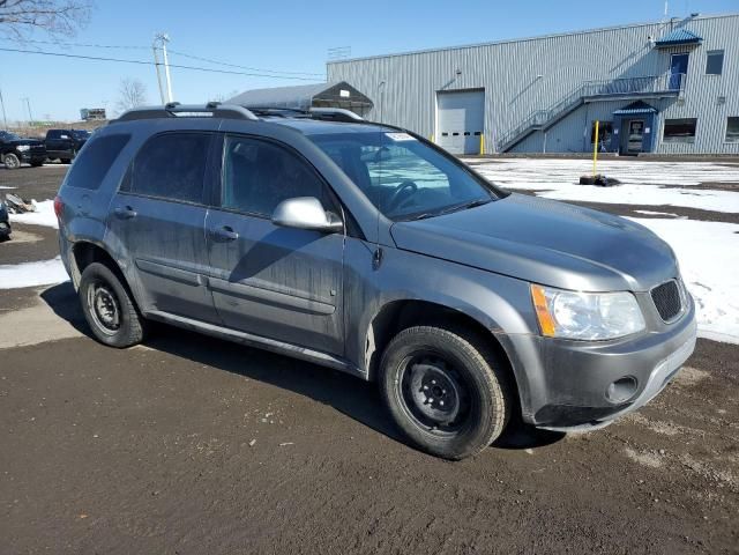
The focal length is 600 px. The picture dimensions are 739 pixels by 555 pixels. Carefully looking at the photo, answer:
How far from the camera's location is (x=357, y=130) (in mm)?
4207

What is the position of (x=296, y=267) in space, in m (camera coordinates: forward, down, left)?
(3.59, -0.06, 0.44)

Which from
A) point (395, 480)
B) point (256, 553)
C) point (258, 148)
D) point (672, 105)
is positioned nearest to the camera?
point (256, 553)

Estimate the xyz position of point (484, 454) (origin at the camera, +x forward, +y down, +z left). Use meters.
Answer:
(3.33, 0.98, -0.64)

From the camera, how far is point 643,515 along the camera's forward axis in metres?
2.80

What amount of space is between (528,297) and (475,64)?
49239 millimetres

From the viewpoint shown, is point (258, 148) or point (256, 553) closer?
point (256, 553)

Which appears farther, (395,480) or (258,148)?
(258,148)

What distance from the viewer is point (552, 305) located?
284 centimetres

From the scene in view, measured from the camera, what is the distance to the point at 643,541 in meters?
2.62

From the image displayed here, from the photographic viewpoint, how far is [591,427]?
3008mm

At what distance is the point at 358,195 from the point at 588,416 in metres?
1.70

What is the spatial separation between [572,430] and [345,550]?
4.15ft

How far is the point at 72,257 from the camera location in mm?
5148

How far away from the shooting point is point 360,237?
3.38m

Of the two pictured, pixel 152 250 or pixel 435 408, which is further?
pixel 152 250

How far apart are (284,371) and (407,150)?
185 cm

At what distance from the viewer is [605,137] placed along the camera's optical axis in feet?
140

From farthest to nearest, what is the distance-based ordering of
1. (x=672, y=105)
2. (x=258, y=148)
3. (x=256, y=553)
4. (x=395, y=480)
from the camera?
(x=672, y=105)
(x=258, y=148)
(x=395, y=480)
(x=256, y=553)

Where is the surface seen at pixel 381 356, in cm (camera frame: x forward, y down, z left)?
(347, 46, -7)

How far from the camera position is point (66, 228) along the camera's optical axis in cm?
509

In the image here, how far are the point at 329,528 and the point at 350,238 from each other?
1521mm

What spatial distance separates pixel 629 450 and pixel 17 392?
404 cm
